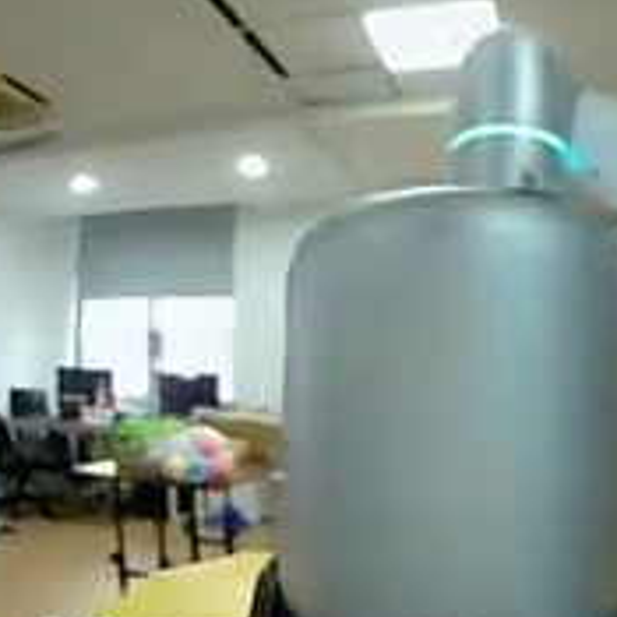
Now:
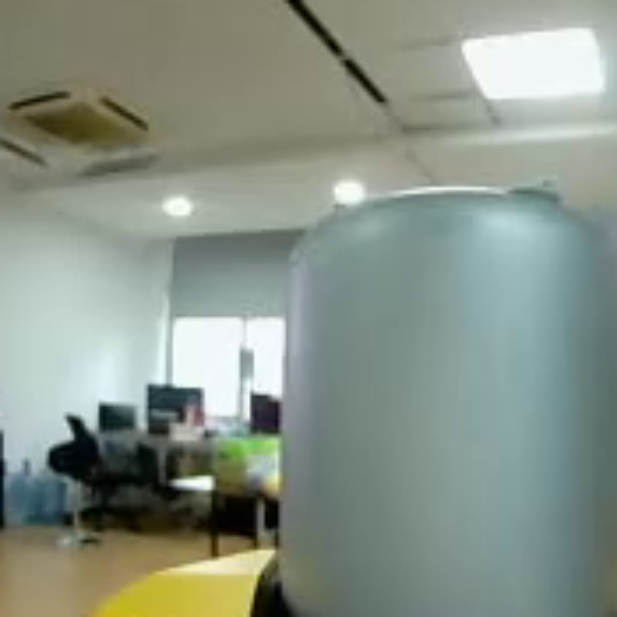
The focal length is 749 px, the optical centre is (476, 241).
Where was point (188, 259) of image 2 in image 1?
[94, 238]
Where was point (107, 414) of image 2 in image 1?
[18, 399]
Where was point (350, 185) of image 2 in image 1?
[253, 159]
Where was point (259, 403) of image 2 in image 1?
[167, 384]
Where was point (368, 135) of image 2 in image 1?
[268, 109]
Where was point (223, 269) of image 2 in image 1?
[129, 248]
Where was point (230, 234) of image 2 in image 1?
[134, 211]
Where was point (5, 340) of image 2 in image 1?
out of view
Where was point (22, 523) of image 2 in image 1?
out of view
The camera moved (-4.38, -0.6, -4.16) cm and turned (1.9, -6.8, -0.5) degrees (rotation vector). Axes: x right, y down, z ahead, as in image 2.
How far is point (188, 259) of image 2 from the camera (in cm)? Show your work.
In image 1: (94, 238)
Lens distortion: too large to triangulate
Estimated depth ≈ 590.5 cm
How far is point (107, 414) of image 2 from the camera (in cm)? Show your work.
In image 1: (18, 399)
Lens distortion: too large to triangulate
Estimated depth ≈ 517.5 cm
